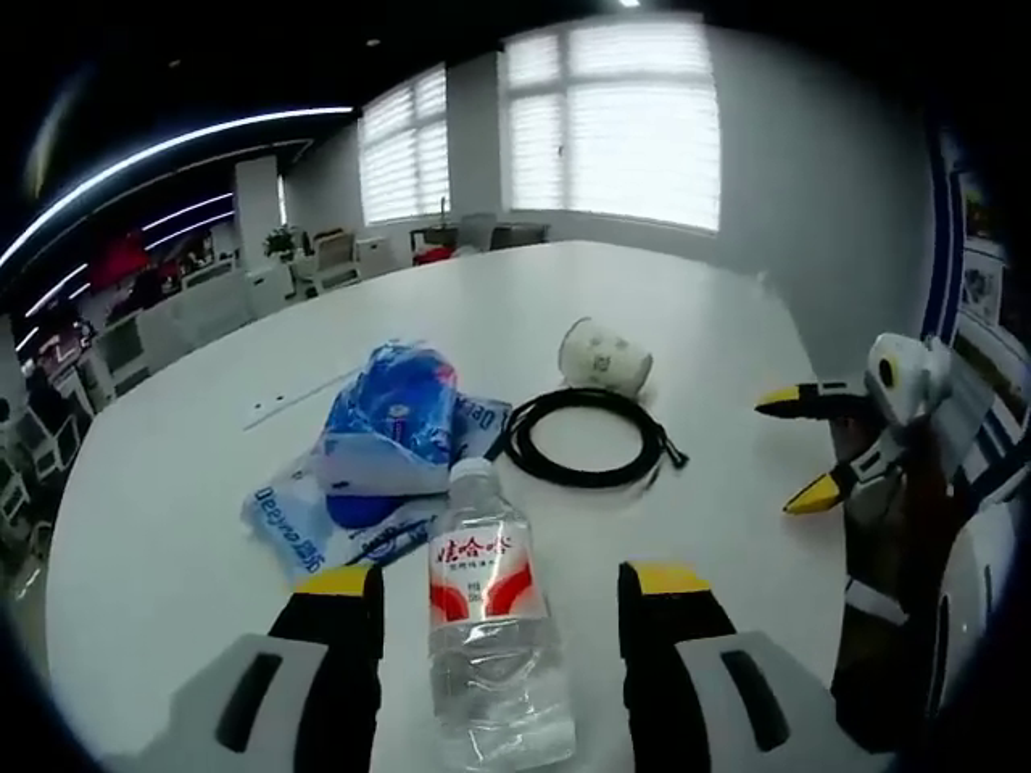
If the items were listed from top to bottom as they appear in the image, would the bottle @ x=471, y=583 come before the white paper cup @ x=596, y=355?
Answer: No.
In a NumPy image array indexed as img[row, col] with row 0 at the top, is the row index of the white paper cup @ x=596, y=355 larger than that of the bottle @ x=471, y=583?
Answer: No.
